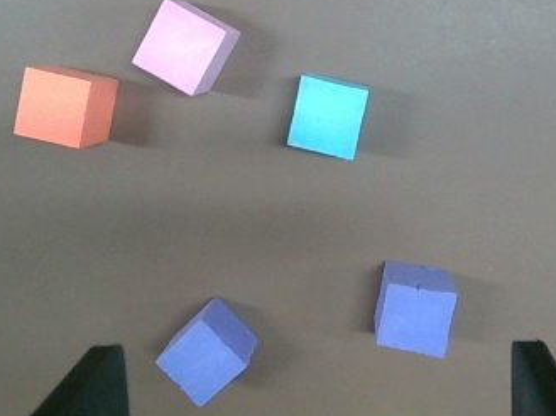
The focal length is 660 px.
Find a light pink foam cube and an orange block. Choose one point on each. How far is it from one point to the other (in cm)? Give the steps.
Light pink foam cube: at (185, 49), depth ≈ 55.2 cm
Orange block: at (65, 102), depth ≈ 55.3 cm
Offset across the image ≈ 11.2 cm
Depth offset = 55.3 − 55.2 = 0.1 cm
Distance = √(offset across the image² + depth offset²) = √(11.2² + 0.1²) = 11.2 cm
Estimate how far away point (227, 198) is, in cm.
62.7
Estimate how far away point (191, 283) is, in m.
0.637
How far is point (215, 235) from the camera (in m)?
0.631
